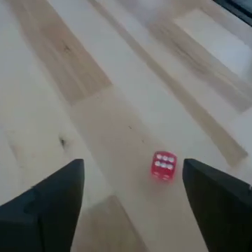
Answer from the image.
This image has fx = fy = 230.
| the tiny red die @ <163, 167> range from camera | 139 mm |
| the point at <9, 52> observed depth | 205 mm |
| distance the point at <173, 74> to the tiny red die @ <163, 167> | 85 mm |
| farthest of the point at <127, 100> and the point at <154, 201> | the point at <127, 100> |
